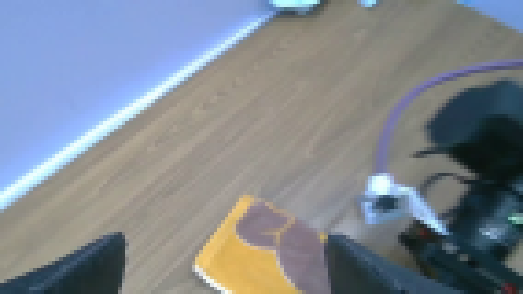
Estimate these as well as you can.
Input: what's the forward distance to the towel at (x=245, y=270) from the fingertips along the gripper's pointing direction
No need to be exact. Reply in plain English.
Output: In the gripper's forward direction, the gap from the tips to the towel at (x=245, y=270) measures 13 cm.
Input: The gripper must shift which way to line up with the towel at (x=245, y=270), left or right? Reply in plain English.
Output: To grasp the towel at (x=245, y=270), the jaws have to slide right.
